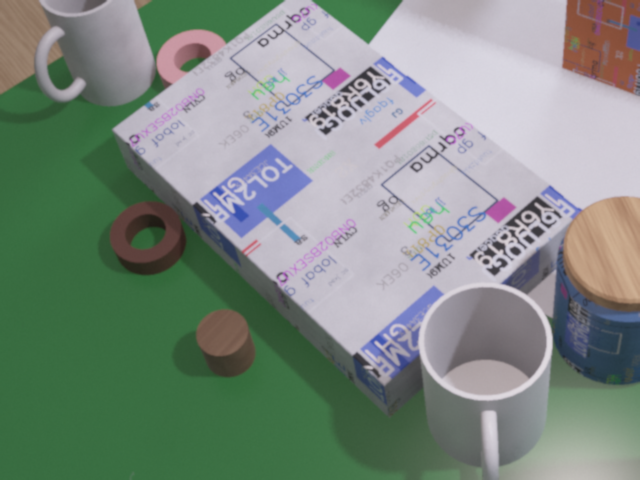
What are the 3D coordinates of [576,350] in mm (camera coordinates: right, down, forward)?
(173, 75, 868)

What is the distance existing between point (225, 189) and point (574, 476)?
1.059 ft

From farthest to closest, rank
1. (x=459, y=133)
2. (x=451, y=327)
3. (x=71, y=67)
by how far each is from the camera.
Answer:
(x=71, y=67), (x=459, y=133), (x=451, y=327)

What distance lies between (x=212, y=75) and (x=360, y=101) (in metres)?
0.122

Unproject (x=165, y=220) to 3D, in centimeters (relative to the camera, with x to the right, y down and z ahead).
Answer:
(-11.8, -1.5, 98.5)

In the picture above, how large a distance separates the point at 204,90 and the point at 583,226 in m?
0.333

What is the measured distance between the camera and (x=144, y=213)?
99.1cm

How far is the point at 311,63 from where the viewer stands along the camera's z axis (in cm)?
100.6

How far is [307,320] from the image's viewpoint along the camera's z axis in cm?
90.1

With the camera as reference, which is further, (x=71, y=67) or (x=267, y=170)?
(x=71, y=67)

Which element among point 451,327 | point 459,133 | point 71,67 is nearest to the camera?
point 451,327

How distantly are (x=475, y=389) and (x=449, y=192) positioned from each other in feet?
0.468

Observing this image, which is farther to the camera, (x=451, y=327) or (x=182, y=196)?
(x=182, y=196)

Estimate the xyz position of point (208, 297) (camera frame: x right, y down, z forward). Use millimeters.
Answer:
(-84, 43, 966)

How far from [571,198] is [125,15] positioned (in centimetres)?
37.4

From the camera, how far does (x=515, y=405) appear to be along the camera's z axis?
79.3 cm

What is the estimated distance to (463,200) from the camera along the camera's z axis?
3.026 ft

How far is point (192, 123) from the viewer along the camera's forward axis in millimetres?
988

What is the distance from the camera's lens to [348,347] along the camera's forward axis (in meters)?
0.870

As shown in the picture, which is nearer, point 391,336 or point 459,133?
point 391,336

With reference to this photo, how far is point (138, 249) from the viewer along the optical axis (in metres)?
0.974

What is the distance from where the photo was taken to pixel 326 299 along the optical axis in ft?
2.927

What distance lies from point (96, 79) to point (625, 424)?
497 millimetres
